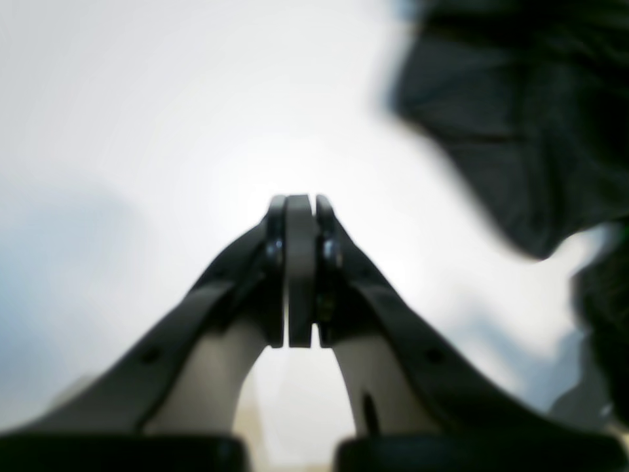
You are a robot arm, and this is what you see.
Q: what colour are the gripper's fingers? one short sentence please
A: the gripper's fingers are black.
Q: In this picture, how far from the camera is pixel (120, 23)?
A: 19.3 centimetres
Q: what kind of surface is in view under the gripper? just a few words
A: a plain, whitish surface
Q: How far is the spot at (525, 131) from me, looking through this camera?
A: 24.7 centimetres
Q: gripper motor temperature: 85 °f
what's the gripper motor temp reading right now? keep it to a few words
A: 85 °f
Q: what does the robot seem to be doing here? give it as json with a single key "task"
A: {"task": "handling a piece of cloth"}
